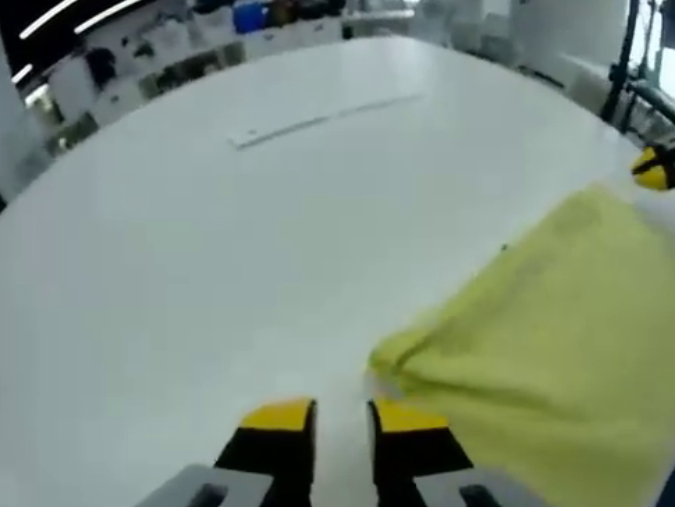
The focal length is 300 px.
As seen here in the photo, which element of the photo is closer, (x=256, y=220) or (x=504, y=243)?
(x=504, y=243)

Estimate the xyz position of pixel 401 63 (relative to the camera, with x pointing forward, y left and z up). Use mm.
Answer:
(579, -147, 449)

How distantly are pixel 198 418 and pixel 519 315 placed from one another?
22.1 cm

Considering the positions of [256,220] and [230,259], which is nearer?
[230,259]

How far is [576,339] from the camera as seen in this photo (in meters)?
0.151

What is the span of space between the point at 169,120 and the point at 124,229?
0.347 meters

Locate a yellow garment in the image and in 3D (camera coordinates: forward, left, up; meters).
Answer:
(564, 325), at (0.160, -0.162, -0.048)

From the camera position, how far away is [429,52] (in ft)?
2.238

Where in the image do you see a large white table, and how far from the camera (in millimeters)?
(188, 255), 237 millimeters

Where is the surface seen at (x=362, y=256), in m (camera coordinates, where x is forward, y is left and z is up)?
(0.218, -0.019, -0.002)

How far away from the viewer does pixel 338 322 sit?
0.607ft

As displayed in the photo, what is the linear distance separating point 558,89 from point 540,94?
390.2cm

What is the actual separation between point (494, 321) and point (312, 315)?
0.395 ft

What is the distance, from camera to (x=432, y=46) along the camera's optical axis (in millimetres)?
750

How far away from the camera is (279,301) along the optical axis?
199 mm

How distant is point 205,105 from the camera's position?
0.510 meters

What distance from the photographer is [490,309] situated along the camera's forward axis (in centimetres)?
17.3

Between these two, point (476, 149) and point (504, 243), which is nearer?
point (504, 243)

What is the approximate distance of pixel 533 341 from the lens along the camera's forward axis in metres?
0.157
